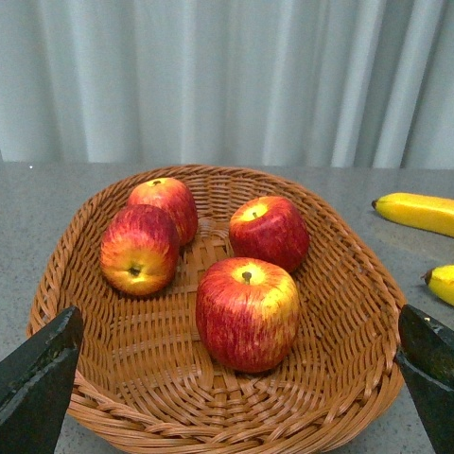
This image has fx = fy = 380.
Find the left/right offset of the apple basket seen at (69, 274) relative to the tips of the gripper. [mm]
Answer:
left 103 millimeters
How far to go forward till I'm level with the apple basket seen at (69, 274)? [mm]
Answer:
approx. 144 millimeters
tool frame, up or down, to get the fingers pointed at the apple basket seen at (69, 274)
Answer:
down
